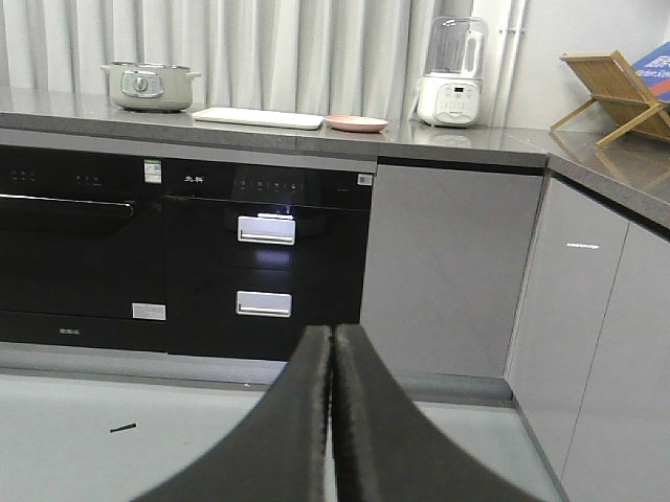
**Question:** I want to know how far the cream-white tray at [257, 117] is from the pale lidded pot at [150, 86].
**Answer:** Best guess: 0.32 m.

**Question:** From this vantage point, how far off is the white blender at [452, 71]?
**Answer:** That's 1.83 m.

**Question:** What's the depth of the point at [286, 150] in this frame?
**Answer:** It's roughly 1.42 m from the lens.

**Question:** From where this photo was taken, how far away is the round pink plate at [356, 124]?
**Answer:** Roughly 1.52 m.

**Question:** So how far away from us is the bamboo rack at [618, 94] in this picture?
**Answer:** Roughly 1.70 m from the viewpoint.

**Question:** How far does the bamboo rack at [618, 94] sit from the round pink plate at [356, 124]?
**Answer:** Just about 0.89 m.

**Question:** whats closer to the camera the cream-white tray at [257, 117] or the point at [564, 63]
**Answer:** It's the cream-white tray at [257, 117].

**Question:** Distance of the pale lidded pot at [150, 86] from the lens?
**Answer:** 1.55 m, roughly.

